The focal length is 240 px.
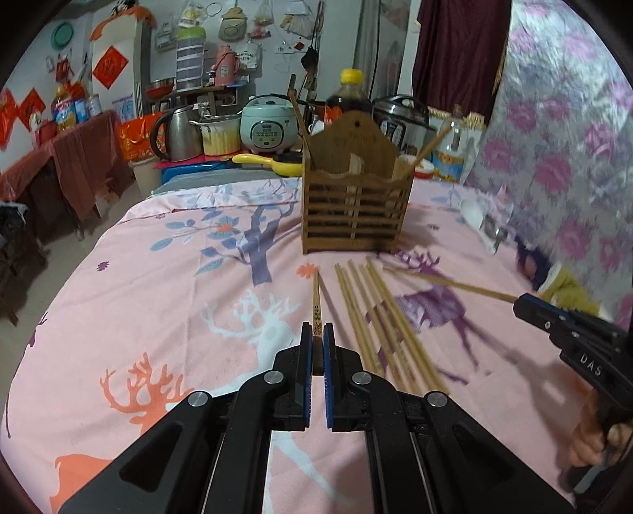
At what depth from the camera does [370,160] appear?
1.083ft

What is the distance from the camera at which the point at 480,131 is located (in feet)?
2.025

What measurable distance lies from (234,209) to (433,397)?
0.455 metres

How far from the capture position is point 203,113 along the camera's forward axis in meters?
1.453

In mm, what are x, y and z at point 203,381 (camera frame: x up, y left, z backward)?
(-97, 98, -178)

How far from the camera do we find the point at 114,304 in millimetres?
223

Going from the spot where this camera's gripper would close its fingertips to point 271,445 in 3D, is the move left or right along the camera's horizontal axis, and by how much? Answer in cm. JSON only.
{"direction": "left", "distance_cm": 3.4}

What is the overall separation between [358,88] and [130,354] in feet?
1.474

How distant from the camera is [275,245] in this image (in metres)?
0.345

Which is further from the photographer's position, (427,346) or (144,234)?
(144,234)

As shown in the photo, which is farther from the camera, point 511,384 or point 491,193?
point 491,193

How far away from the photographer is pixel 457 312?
0.869ft

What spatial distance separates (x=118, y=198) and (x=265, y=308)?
80.94 inches

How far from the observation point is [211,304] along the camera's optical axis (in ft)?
0.814

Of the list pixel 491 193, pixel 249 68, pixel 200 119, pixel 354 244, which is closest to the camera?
pixel 354 244

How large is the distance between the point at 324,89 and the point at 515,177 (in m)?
1.887

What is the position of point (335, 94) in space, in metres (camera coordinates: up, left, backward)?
(0.264, -0.027, -0.298)

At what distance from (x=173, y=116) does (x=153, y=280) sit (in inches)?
30.74

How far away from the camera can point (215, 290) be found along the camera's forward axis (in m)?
0.264

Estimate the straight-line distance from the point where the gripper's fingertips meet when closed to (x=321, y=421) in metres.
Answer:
0.091

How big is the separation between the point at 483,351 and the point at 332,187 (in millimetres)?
271

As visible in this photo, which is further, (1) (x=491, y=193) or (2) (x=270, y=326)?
(1) (x=491, y=193)

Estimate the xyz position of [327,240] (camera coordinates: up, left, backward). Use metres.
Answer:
(0.039, -0.013, -0.337)

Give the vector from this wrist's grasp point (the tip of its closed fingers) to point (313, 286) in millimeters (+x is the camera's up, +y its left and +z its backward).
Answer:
(15, 5, -157)

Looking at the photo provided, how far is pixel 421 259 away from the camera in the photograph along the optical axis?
1.143ft

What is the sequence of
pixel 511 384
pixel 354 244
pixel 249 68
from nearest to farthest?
pixel 511 384, pixel 354 244, pixel 249 68

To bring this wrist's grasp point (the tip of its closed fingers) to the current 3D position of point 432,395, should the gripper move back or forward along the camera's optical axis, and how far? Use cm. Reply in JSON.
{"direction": "back", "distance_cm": 6.9}
